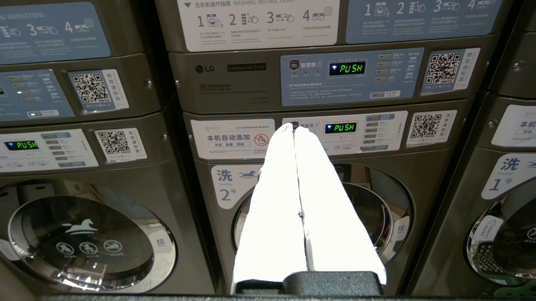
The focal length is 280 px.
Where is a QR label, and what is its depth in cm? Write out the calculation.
Location: (119, 140)
Endpoints: (101, 146), (142, 143)
Apparent size = sqrt((142 - 101)**2 + (146 - 143)**2) = 41 px
Real size ~ 9.6 cm
Depth = focal length * real size / apparent size = 280 * 9.6 / 41 = 65.6 cm
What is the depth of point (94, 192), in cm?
73.6
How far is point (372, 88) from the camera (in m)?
0.576
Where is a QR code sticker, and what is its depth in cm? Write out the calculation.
Location: (444, 65)
Endpoints: (426, 69), (458, 68)
Apparent size = sqrt((458 - 426)**2 + (69 - 68)**2) = 32 px
Real size ~ 6.7 cm
Depth = focal length * real size / apparent size = 280 * 6.7 / 32 = 58.6 cm
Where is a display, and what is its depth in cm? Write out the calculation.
Location: (346, 68)
Endpoints: (330, 69), (365, 67)
Apparent size = sqrt((365 - 330)**2 + (69 - 67)**2) = 35 px
Real size ~ 6.9 cm
Depth = focal length * real size / apparent size = 280 * 6.9 / 35 = 55.2 cm
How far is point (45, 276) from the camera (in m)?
0.961
